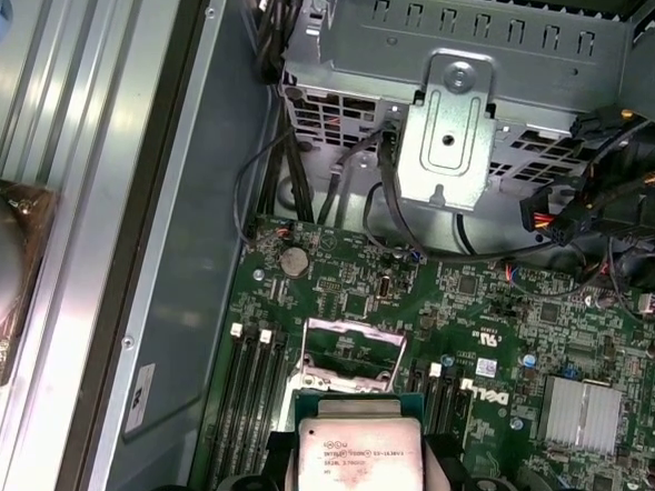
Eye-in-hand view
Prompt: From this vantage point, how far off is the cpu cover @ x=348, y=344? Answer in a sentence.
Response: The z-distance from the camera to the cpu cover @ x=348, y=344 is 30.7 cm.

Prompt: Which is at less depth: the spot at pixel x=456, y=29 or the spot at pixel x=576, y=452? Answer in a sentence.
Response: Between the spot at pixel x=456, y=29 and the spot at pixel x=576, y=452, the one more in the foreground is the spot at pixel x=456, y=29.

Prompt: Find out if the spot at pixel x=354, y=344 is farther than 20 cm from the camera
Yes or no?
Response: yes

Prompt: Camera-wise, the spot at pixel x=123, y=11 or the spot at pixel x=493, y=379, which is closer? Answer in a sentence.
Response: Between the spot at pixel x=123, y=11 and the spot at pixel x=493, y=379, the one more in the foreground is the spot at pixel x=493, y=379.

